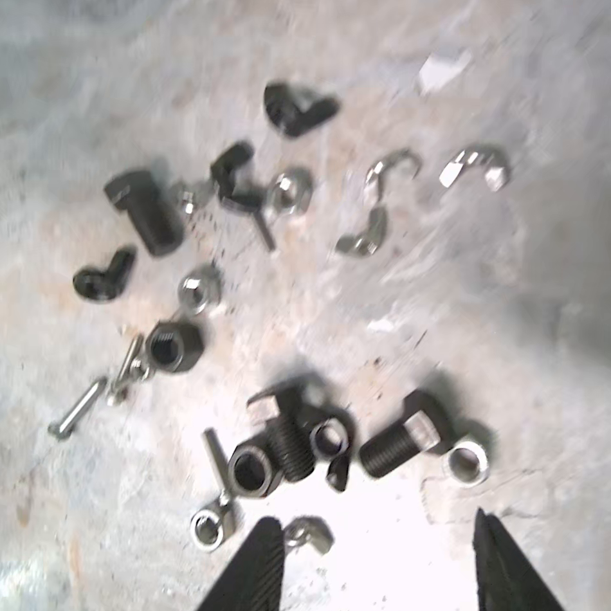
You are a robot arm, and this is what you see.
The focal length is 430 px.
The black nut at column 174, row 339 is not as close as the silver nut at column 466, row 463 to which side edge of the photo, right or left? right
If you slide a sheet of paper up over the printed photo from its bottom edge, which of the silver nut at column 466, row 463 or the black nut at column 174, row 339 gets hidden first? the silver nut
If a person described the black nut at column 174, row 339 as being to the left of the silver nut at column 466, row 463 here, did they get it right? yes
